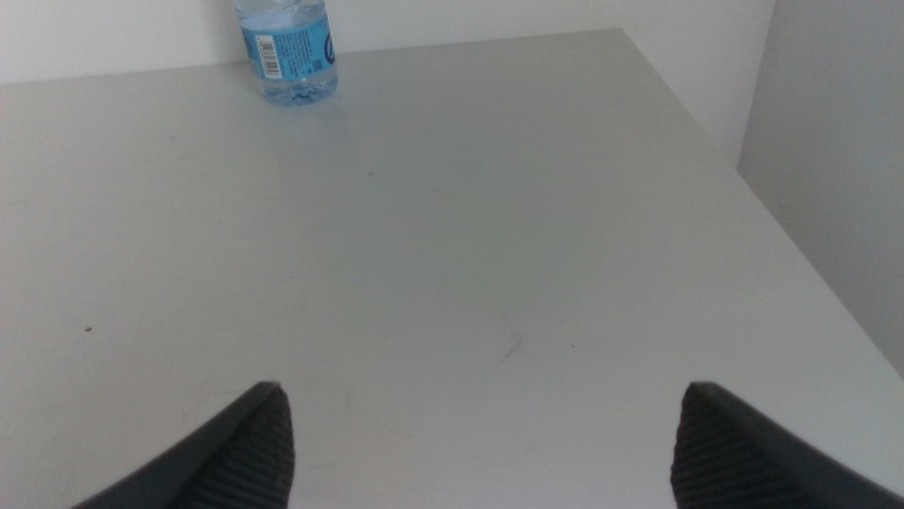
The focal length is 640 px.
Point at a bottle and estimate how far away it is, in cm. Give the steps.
Position in the image: (284, 23)
Opposite edges: (248, 57), (331, 39)
Size in the image = √((331 - 248)² + (57 - 39)²) = 85 px
Physical size ≈ 6.6 cm
Depth = focal length × physical size / size in the image = 640 × 6.6 / 85 = 49.7 cm
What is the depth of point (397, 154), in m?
0.448
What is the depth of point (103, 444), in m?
0.270
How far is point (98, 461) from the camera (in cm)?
26.4
